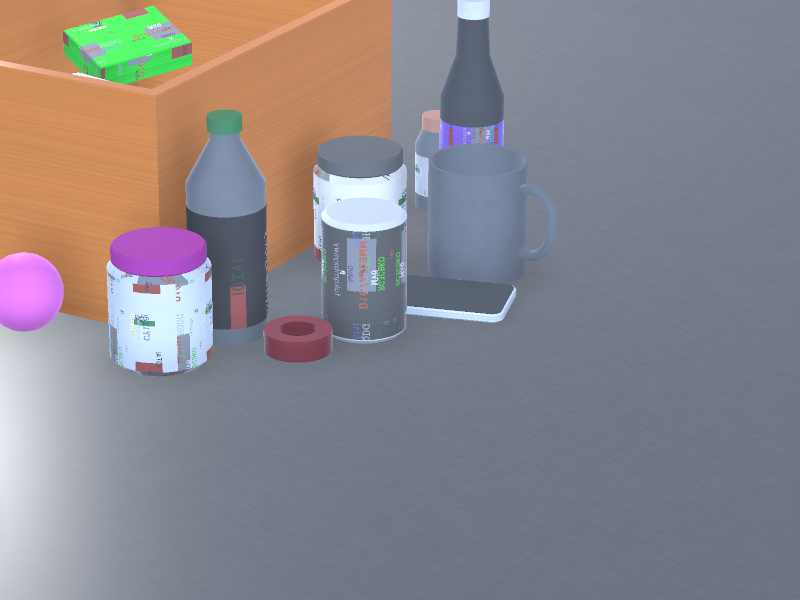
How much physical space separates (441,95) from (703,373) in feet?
1.36

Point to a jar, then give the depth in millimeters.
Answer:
(160, 301), 2356 millimeters

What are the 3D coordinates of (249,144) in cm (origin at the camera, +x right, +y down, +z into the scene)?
(-13.4, -13.9, 253.3)

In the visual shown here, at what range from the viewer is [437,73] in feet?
10.34

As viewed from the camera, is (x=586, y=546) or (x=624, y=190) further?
(x=624, y=190)

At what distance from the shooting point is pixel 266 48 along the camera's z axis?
252.6 cm

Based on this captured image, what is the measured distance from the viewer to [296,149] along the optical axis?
260.8 centimetres

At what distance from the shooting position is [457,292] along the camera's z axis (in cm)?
254.1

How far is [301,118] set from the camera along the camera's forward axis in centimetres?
260.5

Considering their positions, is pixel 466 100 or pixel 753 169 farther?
pixel 753 169

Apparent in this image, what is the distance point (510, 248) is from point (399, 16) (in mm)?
841

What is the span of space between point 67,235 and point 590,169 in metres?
0.62

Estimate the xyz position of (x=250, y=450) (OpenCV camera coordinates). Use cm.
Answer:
(-11.9, 11.9, 225.6)

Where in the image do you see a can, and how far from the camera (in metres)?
(364,269), 2.424 metres

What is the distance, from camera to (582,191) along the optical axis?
9.207 ft

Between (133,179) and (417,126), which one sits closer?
(133,179)

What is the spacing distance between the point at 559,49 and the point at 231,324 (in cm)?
91.2

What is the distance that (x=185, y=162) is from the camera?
2444 millimetres

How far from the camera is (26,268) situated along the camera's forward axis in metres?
2.44
